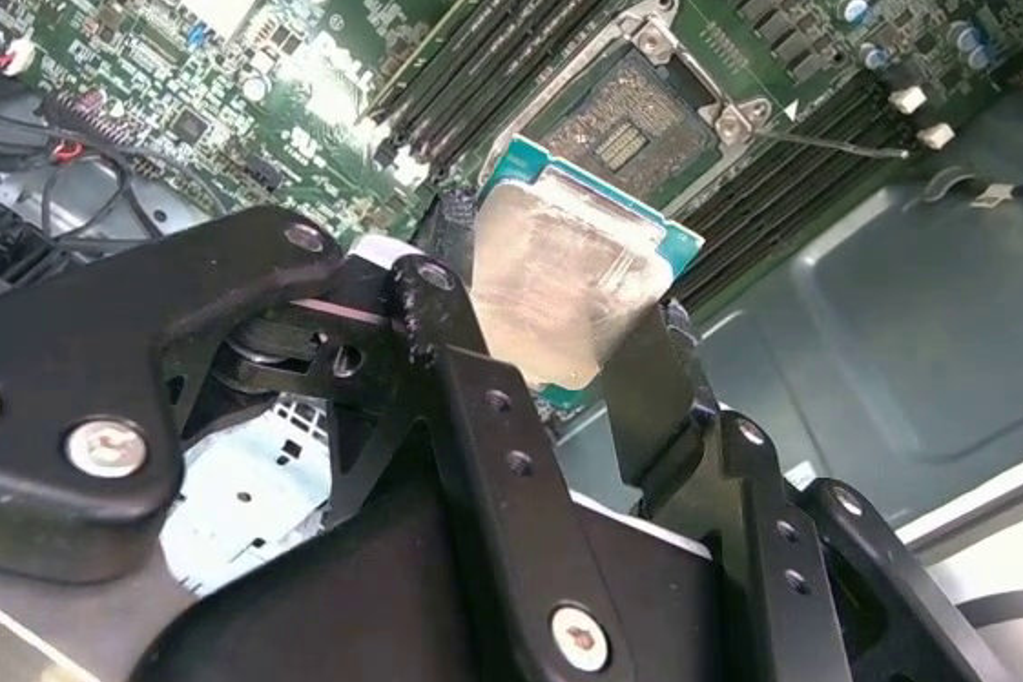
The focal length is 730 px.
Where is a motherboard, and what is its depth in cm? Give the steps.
Pixel: (349, 84)
Edges: (62, 99), (991, 99)
Size in pixels = 991 - 62 = 929 px
True size: about 36.1 cm
Depth = focal length * true size / size in pixels = 730 * 36.1 / 929 = 28.4 cm
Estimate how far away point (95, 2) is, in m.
0.26
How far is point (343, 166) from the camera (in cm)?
29.7
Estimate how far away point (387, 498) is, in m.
0.08
